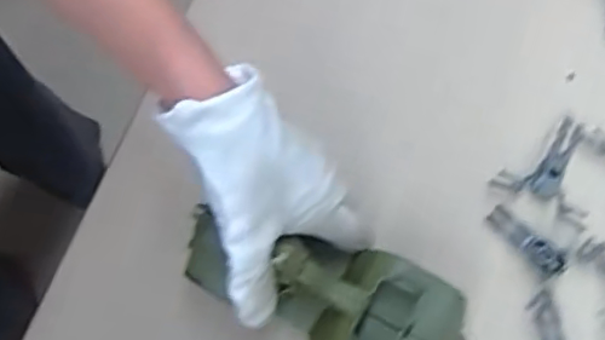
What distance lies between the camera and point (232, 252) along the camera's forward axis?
399 mm

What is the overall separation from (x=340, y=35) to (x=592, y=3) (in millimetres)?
205

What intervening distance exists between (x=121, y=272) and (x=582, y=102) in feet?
1.30

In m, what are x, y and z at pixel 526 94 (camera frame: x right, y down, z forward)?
(0.174, -0.058, 0.529)

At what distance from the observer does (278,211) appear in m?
0.40

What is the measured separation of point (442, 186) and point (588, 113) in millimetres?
129

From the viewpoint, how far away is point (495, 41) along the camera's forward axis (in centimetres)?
54.5

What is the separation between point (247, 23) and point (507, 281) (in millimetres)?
272

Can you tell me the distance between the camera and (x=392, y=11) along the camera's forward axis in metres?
0.55

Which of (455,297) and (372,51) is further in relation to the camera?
(372,51)

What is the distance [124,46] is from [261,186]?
0.350 ft

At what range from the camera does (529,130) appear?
1.699 feet

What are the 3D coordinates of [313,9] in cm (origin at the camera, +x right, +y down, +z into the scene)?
(1.0, -12.6, 54.4)

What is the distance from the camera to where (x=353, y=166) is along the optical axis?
513 mm

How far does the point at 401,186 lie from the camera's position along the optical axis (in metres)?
0.52

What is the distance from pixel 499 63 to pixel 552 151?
8.2 cm

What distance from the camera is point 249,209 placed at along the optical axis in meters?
0.39

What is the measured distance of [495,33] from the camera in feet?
1.79

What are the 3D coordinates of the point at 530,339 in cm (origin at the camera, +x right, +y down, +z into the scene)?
(16.1, 11.9, 48.4)
